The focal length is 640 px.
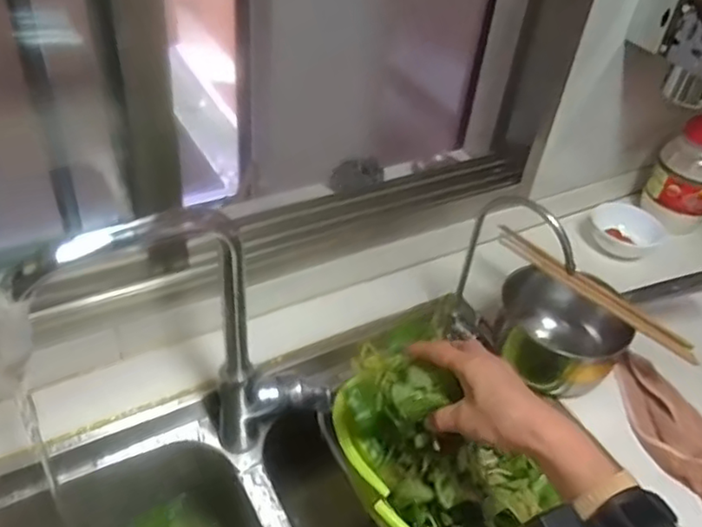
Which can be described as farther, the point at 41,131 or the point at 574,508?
the point at 41,131

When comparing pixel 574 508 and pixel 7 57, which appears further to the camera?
pixel 7 57

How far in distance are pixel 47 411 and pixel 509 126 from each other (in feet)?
2.403

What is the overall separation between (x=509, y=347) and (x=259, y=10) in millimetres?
1258

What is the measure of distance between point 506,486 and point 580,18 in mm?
590

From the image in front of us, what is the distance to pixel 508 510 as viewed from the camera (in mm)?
637

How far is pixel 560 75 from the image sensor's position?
89.6 centimetres

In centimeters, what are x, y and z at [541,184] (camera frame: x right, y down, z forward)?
(30.6, -12.7, 103.2)

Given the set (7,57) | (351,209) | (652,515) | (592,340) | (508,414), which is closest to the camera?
(652,515)

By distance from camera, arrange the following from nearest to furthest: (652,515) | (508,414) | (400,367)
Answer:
(652,515) < (508,414) < (400,367)

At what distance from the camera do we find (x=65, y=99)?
5.424 feet

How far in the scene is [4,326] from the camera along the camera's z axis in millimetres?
457

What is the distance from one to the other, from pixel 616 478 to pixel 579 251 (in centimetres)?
69.8

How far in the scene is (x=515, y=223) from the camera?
36.11 inches

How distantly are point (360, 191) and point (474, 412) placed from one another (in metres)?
0.545

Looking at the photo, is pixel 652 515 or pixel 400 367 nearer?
pixel 652 515

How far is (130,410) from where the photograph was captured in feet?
2.451

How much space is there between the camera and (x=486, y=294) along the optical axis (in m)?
0.916

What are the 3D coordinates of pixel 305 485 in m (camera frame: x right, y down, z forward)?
(-0.062, 0.298, 0.867)

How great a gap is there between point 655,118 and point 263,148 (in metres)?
1.158

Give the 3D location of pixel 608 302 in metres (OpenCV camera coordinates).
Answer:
(0.316, 0.048, 0.790)

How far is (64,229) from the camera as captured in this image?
182.7cm

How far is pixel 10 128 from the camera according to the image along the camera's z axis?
165.5 cm
